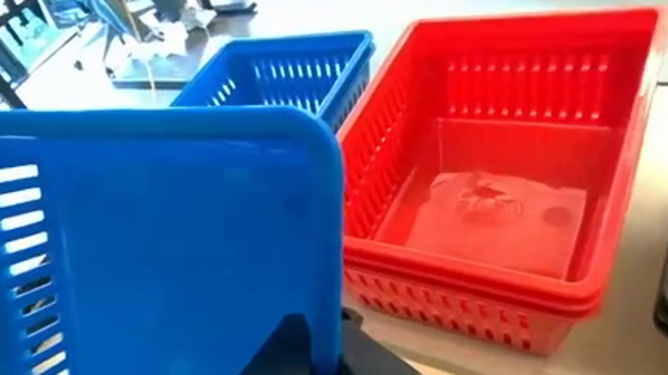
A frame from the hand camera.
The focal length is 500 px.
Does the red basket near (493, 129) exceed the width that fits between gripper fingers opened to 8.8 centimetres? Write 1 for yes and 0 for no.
1
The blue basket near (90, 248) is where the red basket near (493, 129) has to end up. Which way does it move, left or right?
left
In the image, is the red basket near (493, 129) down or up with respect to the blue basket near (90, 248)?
up
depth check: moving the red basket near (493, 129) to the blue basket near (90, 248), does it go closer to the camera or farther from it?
closer
